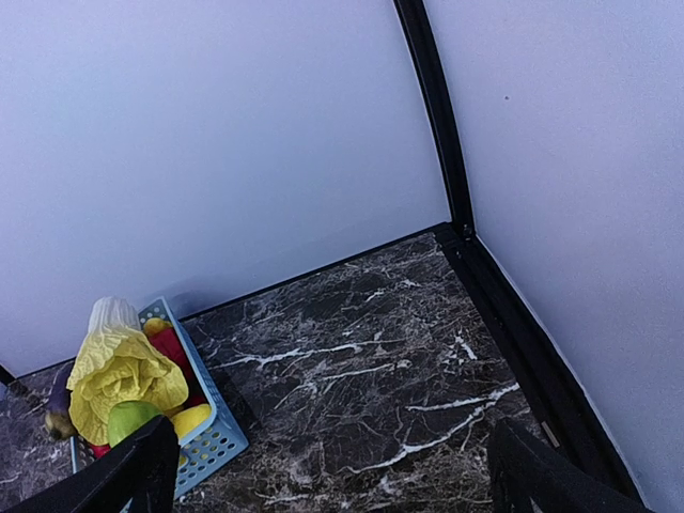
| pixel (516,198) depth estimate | 362 mm |
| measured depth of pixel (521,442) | 75 mm |
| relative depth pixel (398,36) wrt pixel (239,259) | -166 mm |
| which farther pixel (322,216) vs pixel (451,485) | Pixel (322,216) |
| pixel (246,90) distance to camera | 450 mm |
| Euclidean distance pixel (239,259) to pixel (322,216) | 155 mm |
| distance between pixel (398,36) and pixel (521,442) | 493 mm |
